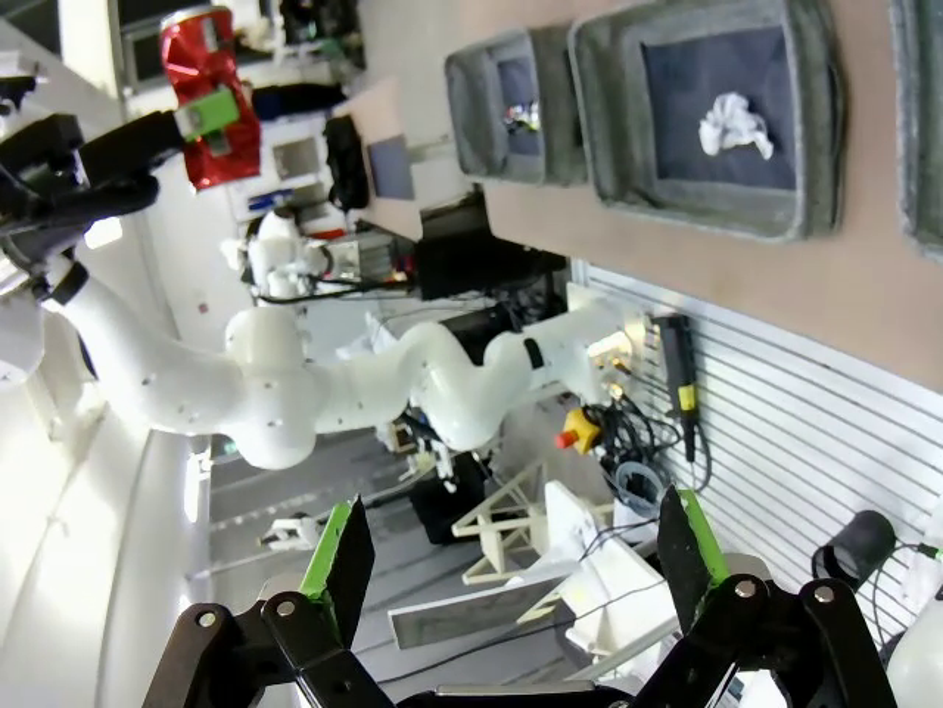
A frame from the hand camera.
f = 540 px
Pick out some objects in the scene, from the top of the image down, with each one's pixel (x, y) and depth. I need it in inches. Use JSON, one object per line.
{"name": "gray fabric bin", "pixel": [647, 74], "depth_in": 20.6}
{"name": "gray fabric bin", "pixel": [484, 78], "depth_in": 32.9}
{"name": "crumpled white paper", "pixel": [730, 124], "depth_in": 16.6}
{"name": "black cylindrical cup", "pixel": [862, 546], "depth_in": 20.3}

